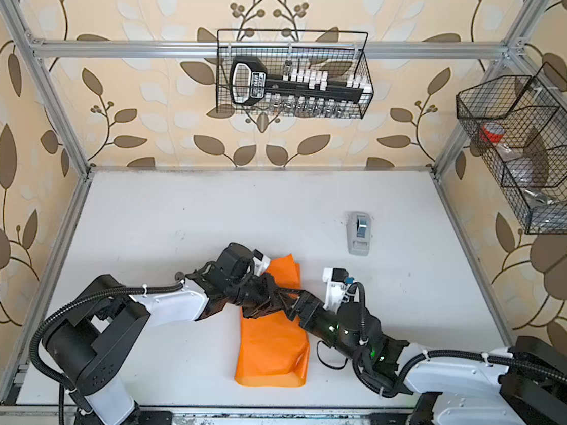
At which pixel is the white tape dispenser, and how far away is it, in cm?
(358, 223), 102.6 cm
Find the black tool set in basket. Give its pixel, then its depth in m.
(250, 81), 0.849 m
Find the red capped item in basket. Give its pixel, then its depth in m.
(493, 130), 0.888 m
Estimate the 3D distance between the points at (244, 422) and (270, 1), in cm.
92.4
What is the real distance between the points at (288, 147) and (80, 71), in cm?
64.0
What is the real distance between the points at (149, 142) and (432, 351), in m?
0.945
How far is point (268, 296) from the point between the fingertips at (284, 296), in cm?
7.7
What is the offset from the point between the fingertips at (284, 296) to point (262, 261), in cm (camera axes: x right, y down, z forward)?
-4.7, -7.1, 3.4
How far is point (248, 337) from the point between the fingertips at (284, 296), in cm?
12.0
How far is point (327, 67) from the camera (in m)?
0.959
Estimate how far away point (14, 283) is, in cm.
89.5
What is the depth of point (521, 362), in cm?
48.2
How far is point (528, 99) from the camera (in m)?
0.843
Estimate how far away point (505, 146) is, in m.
0.832
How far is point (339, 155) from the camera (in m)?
1.218
